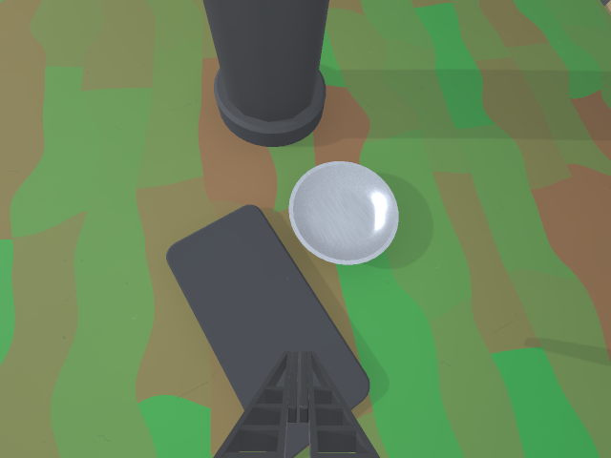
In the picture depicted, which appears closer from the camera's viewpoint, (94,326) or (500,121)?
(94,326)

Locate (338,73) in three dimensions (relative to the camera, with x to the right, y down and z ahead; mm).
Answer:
(30, -143, 252)

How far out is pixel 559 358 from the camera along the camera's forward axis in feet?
0.62

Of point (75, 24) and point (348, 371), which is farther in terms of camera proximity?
point (75, 24)

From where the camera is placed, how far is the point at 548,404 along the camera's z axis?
0.18 m

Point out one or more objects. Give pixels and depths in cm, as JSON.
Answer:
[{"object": "phone", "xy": [260, 310], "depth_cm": 17.5}, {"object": "bowl", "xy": [344, 213], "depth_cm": 20.5}]

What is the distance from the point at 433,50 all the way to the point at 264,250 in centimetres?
26.2

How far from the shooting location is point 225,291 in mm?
177

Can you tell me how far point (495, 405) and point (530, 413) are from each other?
2.3 cm

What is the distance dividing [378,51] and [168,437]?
1.137ft

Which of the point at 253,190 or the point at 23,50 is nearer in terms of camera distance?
the point at 253,190

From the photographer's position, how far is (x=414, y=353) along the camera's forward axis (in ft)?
0.60

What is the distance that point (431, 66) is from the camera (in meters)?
0.27

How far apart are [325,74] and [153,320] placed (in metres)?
0.24

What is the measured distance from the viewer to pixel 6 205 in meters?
0.19

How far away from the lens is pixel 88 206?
195 mm

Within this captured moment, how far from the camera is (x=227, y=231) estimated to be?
189 millimetres

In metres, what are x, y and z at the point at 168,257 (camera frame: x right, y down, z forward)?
(-0.090, 0.019, 0.180)
